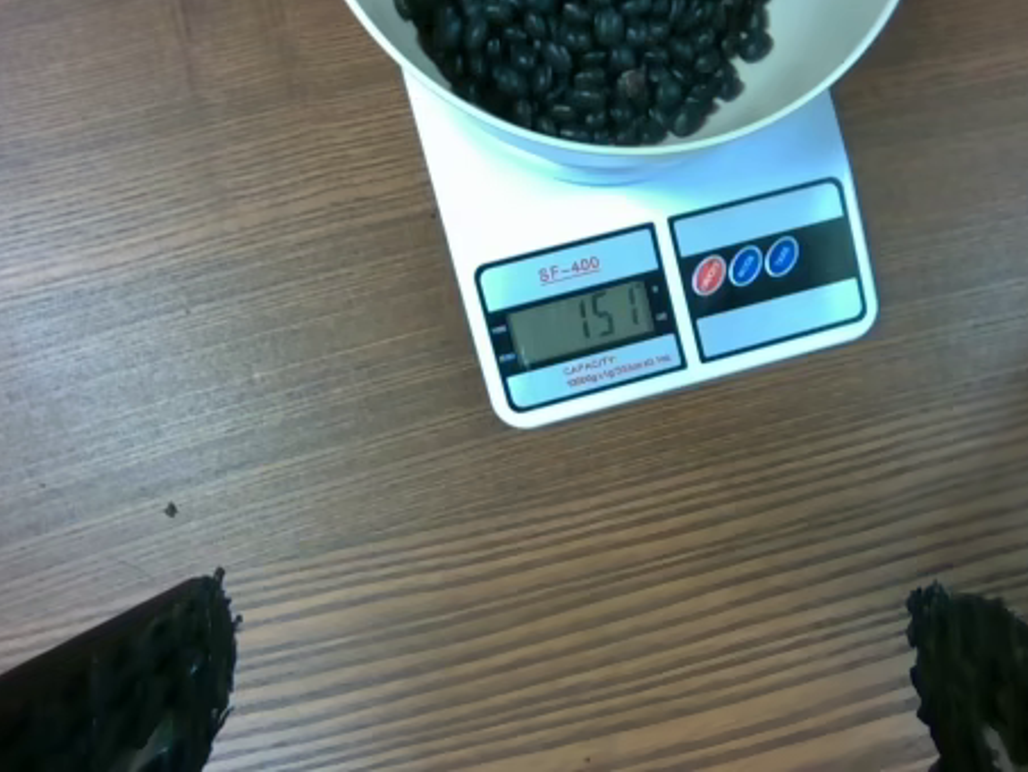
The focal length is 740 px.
Would tapping the white bowl near <829, 10> from the left move it closer to the middle of the image? no
Is less or more of the white bowl near <829, 10> found on the photo's left half than on its right half? less
